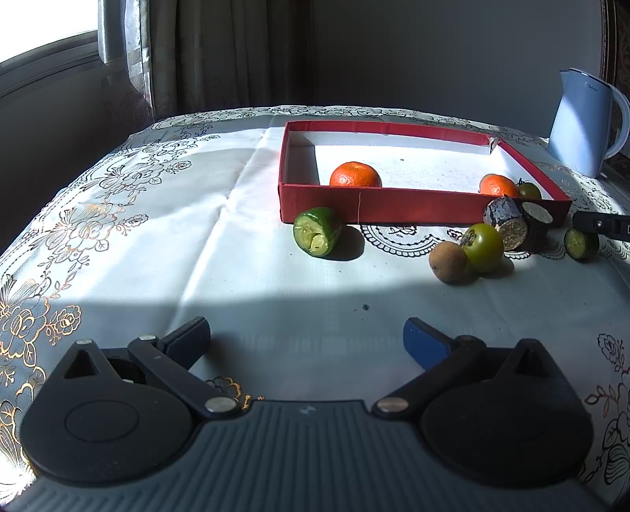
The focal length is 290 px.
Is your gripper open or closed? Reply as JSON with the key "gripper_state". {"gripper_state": "open"}
How far does the red tray at (414, 205) lie from the point of view of this shot? About 21.6 centimeters
Could you estimate how far the green round fruit at (483, 247) is from the camera? About 16.9 centimeters
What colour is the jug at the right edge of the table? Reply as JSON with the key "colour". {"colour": "light blue"}
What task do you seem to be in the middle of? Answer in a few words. Probably sorting produce into a box
Where along the depth axis is the white embroidered cloth at (158, 236), counting from the camera? About 21.7 centimeters
Please tell me the depth of the brown fruit at (448, 261) as seen from the camera. About 16.9 centimeters
